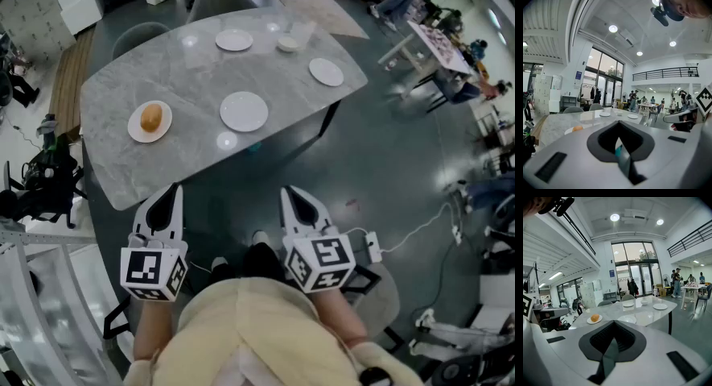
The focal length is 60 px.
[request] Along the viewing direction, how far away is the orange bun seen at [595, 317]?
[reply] about 0.45 metres
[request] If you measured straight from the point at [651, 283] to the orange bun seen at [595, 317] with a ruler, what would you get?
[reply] about 4.32 metres
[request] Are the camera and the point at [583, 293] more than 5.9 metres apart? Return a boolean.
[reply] false
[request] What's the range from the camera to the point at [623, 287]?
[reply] about 3.59 metres
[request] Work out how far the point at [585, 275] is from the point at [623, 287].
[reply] about 2.65 metres
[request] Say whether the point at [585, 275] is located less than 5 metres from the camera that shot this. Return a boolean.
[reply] true
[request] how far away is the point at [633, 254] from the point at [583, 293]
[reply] about 4.35 metres
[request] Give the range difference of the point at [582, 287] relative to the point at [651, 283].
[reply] about -0.72 metres
